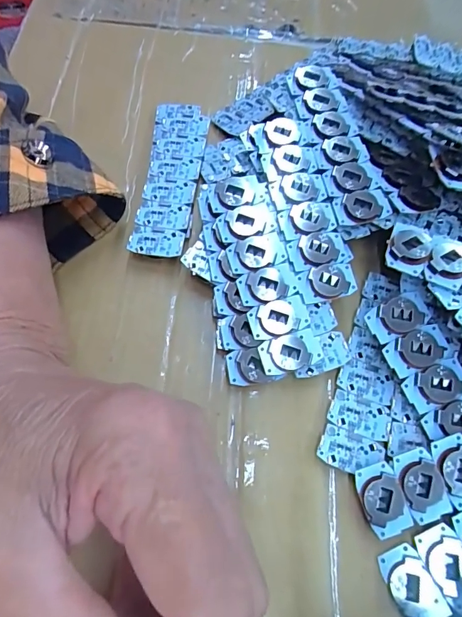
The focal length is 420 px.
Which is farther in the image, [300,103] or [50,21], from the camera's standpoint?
[50,21]

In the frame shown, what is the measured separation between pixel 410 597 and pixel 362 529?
0.029m

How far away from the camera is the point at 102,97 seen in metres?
0.402

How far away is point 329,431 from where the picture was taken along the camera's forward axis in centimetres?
19.9

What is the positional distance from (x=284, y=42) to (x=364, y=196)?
19.0 cm

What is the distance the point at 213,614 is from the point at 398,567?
0.116m

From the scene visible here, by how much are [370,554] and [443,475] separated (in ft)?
0.155

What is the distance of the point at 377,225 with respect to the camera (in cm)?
22.6

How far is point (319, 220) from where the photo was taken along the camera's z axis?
0.729 ft

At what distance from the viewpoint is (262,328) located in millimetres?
207

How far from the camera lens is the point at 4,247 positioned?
0.554 ft

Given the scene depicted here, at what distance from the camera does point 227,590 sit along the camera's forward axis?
9.7 cm

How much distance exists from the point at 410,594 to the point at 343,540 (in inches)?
1.23

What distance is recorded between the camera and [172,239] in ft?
0.755

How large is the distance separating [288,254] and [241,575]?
0.509 feet

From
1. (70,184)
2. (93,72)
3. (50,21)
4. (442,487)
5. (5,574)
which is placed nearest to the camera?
(5,574)

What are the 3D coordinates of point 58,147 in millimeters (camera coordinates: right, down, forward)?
(-86, -80, 207)

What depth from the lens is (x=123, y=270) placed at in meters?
0.235

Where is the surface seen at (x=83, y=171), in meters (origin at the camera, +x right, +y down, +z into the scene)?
(-0.074, -0.068, 0.208)

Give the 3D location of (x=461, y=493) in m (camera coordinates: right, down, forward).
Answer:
(0.099, 0.079, 0.179)

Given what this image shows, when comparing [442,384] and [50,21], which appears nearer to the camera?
[442,384]

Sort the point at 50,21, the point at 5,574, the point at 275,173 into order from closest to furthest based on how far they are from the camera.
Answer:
the point at 5,574, the point at 275,173, the point at 50,21

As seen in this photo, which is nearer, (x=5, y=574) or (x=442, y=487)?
(x=5, y=574)
